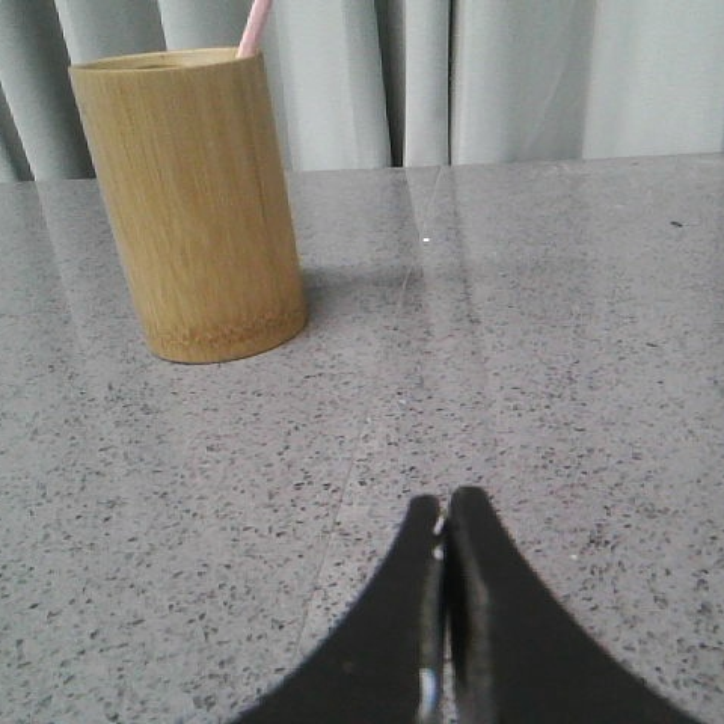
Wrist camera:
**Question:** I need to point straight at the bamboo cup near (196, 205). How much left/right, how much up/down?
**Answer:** left: 10.6 cm / up: 1.7 cm

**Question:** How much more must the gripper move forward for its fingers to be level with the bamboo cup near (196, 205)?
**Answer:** 20.9 cm

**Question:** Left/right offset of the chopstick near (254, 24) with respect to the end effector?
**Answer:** left: 8.4 cm

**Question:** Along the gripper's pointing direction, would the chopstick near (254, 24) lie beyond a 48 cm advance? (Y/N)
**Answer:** N

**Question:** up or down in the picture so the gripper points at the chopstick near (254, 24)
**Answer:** up

